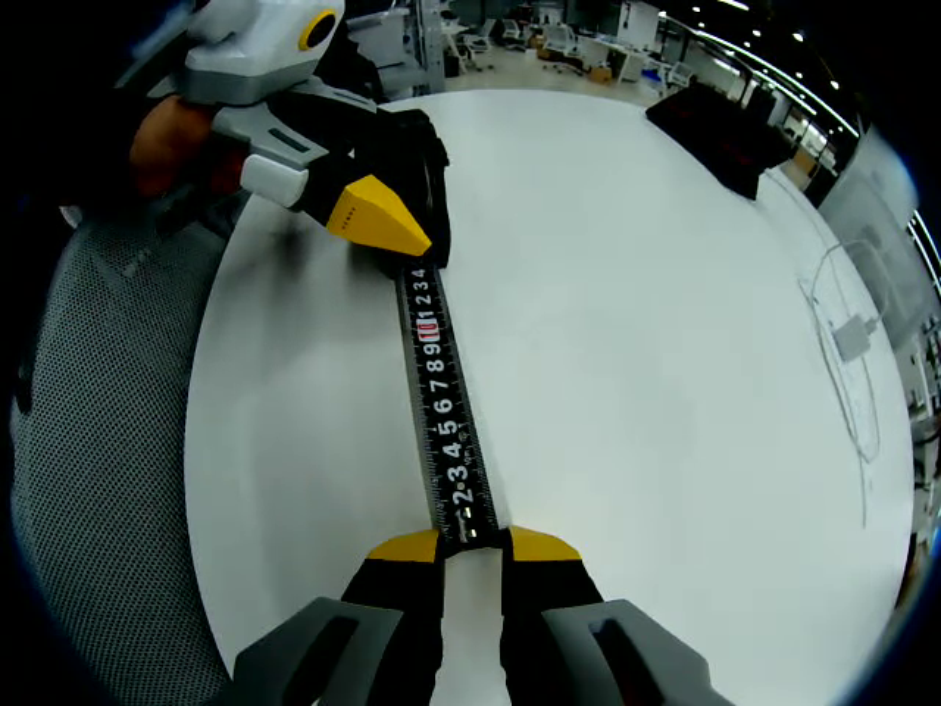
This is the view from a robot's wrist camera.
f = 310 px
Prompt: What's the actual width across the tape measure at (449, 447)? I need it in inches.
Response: Around 0.9 in

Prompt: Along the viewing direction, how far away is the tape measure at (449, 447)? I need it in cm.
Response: Around 11.9 cm

